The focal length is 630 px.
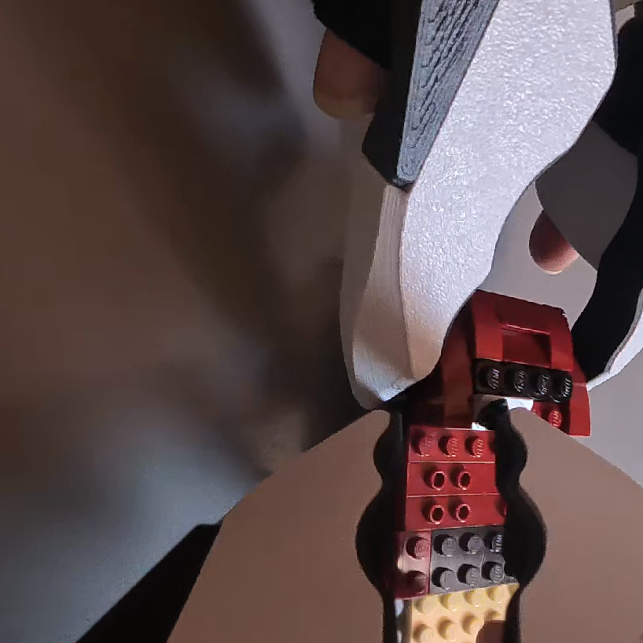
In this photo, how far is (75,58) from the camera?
0.149 meters

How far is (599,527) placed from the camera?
83 mm

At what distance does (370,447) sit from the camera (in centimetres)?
11.0

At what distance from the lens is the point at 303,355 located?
0.162 metres

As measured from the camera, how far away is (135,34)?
0.509 ft

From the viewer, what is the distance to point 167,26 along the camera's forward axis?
0.158m

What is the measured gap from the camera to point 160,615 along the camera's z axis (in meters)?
0.079

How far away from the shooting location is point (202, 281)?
154mm

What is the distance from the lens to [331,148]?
0.173 meters
